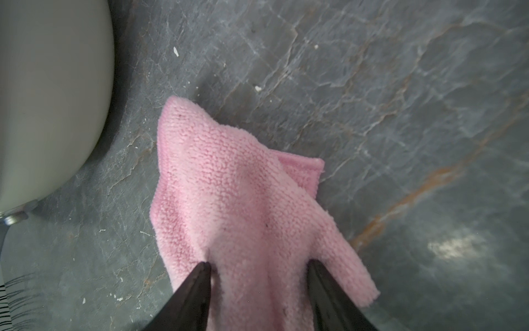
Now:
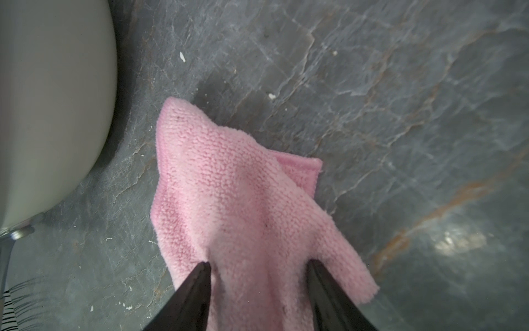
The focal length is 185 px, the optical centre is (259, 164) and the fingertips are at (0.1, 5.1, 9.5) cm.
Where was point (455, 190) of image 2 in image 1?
[425, 176]
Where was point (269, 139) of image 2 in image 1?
[255, 130]
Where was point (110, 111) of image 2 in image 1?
[106, 104]
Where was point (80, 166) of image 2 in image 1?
[75, 155]
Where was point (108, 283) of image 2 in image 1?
[100, 275]
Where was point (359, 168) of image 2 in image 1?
[337, 156]
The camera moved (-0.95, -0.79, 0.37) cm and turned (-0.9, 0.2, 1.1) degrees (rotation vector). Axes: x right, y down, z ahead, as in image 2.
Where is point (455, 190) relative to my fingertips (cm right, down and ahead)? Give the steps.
Match in image 1: (425, 176)
Lens distortion: small
With the camera's turn undone = (425, 176) rotated by (0.9, -0.2, -1.1) degrees = (424, 170)
Parallax in x = 424 - 455 = -31 px
Pixels from centre = 424 - 259 = 165 px
Depth = (focal length * move right - pixels from centre * move ahead) / parallax = (185 * (-0.95) - 165 * 0.37) / (-31) = (-175.75 - 61.05) / (-31) = -236.8 / (-31) = 7.6 cm
Right of the camera = (x - centre x) * depth / focal length = (455 - 259) * 7.6 / 185 = 8.1 cm
Down from the camera = (y - centre y) * depth / focal length = (190 - 164) * 7.6 / 185 = 1.1 cm
From the fingertips = (right, down, depth) - fingertips = (8.1, 1.1, 7.6) - (0.1, 5.1, 9.5) = (8.0, -4.0, -1.9) cm
If I closed now, would that point be between the fingertips? no
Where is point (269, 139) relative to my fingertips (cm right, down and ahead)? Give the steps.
Match in image 1: (255, 130)
Lens distortion: small
With the camera's turn undone = (255, 130) rotated by (0.9, -0.2, -1.1) degrees = (254, 127)
Parallax in x = 254 - 269 = -15 px
Pixels from centre = 254 - 259 = -5 px
Depth = (focal length * move right - pixels from centre * move ahead) / parallax = (185 * (-0.95) - (-5) * 0.37) / (-15) = (-175.75 - (-1.85)) / (-15) = -173.9 / (-15) = 11.6 cm
Right of the camera = (x - centre x) * depth / focal length = (269 - 259) * 11.6 / 185 = 0.6 cm
Down from the camera = (y - centre y) * depth / focal length = (139 - 164) * 11.6 / 185 = -1.6 cm
From the fingertips = (right, down, depth) - fingertips = (0.6, -1.6, 11.6) - (0.1, 5.1, 9.5) = (0.5, -6.7, 2.1) cm
If I closed now, would that point be between the fingertips? no
